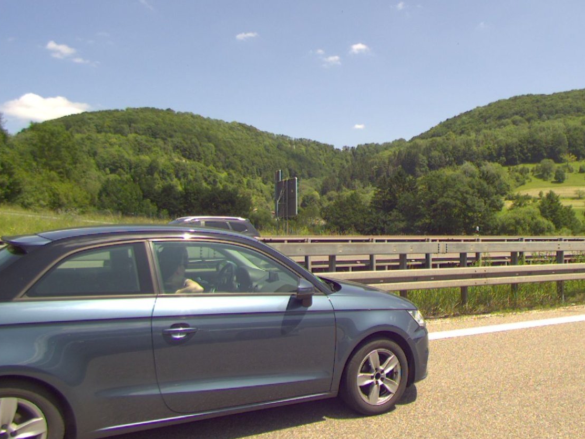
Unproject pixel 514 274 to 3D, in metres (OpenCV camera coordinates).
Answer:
(4.01, 0.94, 9.02)

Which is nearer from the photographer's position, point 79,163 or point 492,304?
point 492,304

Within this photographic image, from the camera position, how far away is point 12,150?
5510 cm

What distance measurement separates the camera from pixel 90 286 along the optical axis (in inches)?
127

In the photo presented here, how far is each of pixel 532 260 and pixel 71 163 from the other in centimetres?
6532

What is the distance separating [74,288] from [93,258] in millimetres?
734

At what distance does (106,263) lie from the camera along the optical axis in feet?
14.0

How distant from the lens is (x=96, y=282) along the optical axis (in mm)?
3946

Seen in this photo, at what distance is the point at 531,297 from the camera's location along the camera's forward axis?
963 centimetres

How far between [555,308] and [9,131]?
62.2m

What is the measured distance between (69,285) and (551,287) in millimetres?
9468

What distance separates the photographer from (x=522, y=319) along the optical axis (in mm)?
7401

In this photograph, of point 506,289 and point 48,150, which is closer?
point 506,289

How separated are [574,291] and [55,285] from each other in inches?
403

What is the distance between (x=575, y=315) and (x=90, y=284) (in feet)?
23.4

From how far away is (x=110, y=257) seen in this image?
13.8 ft

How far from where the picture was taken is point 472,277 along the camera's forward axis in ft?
27.9

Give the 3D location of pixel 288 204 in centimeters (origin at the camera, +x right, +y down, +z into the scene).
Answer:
(-15, -83, 2899)

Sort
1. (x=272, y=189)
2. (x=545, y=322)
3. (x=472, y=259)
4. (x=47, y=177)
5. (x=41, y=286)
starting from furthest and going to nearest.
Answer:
1. (x=47, y=177)
2. (x=272, y=189)
3. (x=472, y=259)
4. (x=545, y=322)
5. (x=41, y=286)

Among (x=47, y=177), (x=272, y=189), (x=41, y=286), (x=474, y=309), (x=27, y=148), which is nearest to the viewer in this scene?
(x=41, y=286)

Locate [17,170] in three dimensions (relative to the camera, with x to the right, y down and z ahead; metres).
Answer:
(-29.33, -5.04, 58.15)

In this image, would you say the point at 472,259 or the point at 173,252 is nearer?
the point at 173,252

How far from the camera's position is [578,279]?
34.9 feet
